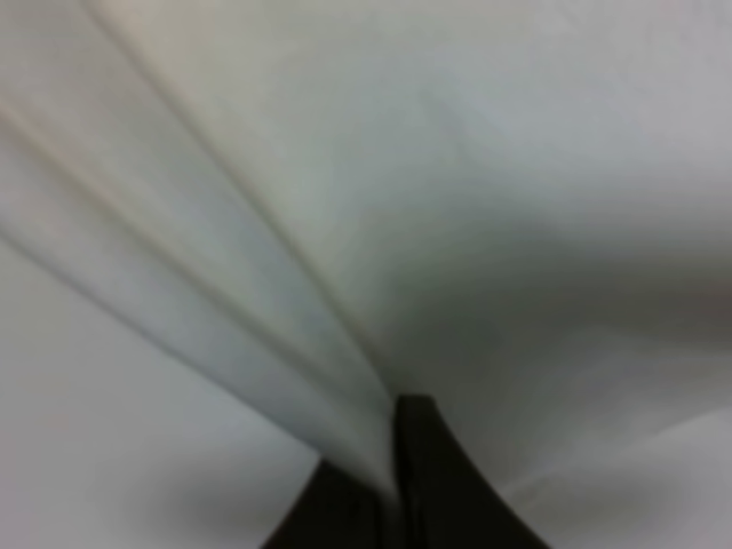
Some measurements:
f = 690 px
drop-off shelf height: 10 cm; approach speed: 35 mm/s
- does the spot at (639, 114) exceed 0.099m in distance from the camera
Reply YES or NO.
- YES
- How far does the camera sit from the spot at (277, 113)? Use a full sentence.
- The distance from the camera to the spot at (277, 113) is 0.146m.
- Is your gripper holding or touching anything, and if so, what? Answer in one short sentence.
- Yes, my gripper is pinching a gathered fold of pale fabric.
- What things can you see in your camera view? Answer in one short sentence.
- I can see pale, whitish-grey fabric with folds and the dark tips of my gripper.
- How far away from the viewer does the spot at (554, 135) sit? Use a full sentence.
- The range from the camera to the spot at (554, 135) is 0.149m.
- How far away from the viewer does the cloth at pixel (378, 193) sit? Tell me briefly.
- The camera depth at the cloth at pixel (378, 193) is 0.155m.
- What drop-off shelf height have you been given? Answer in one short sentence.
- The drop-off shelf height is 10 cm.
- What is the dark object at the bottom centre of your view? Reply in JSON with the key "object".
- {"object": "gripper fingers"}
